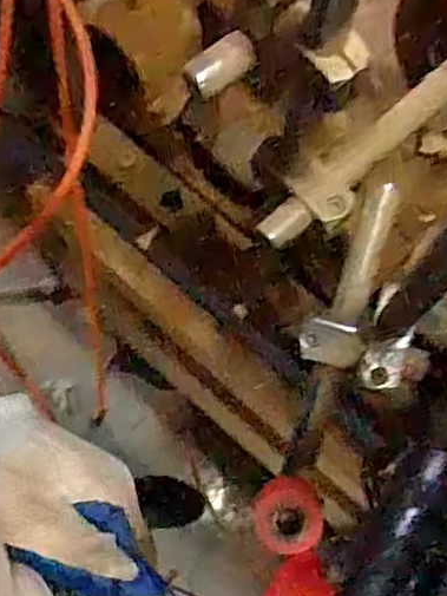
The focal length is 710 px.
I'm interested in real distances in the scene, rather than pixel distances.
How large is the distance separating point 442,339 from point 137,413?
0.956 metres

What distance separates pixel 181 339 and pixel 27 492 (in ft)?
2.339

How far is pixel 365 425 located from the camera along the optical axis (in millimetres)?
536

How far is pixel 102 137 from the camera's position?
75.8cm

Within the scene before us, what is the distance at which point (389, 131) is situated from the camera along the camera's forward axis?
22.03 inches

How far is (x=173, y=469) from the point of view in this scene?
53.80 inches

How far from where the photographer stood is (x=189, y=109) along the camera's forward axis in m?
0.739

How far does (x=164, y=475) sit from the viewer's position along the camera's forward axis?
4.472ft

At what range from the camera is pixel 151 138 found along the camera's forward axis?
30.05 inches

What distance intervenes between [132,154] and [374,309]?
0.353 metres

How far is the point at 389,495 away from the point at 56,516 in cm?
31.6

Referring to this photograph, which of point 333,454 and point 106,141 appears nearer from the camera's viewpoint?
point 333,454

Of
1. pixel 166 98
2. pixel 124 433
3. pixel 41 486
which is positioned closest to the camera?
pixel 41 486

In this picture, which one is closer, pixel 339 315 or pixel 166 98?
pixel 339 315

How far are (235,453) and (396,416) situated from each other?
0.862 metres

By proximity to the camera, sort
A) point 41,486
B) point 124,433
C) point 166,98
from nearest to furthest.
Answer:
1. point 41,486
2. point 166,98
3. point 124,433

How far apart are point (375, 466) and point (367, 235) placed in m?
0.172

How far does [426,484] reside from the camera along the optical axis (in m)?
0.516

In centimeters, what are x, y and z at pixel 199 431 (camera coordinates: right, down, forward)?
(-4.6, 26.9, 138.3)

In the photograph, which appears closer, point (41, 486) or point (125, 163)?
point (41, 486)

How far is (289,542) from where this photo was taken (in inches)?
19.40

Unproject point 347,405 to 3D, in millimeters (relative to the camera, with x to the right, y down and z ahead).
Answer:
(95, 84, 538)

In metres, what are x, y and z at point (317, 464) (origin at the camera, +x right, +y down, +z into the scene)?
(0.074, 0.131, 0.540)
